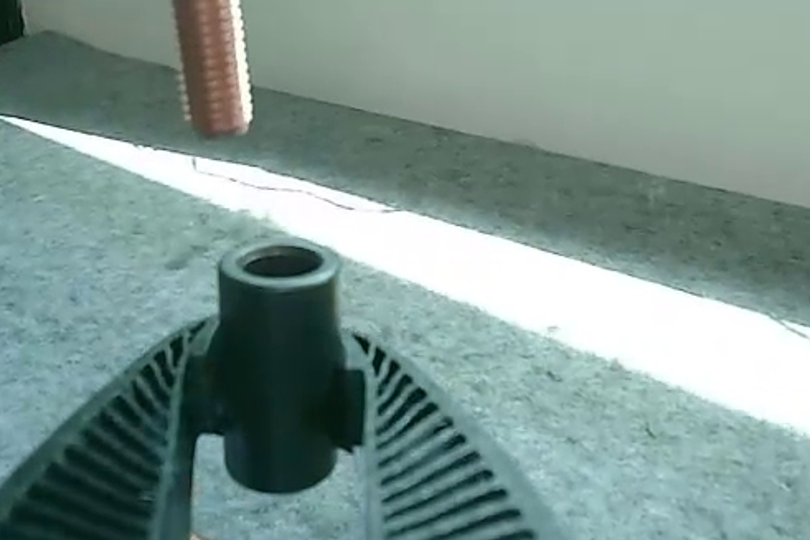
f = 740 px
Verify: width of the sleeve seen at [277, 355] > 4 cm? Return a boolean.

False

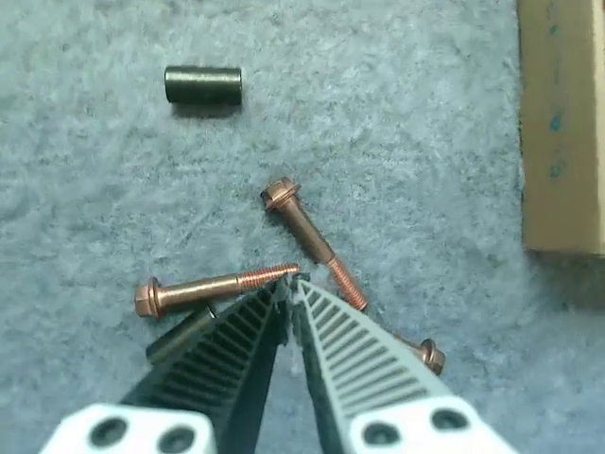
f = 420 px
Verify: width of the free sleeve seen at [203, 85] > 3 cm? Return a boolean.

False

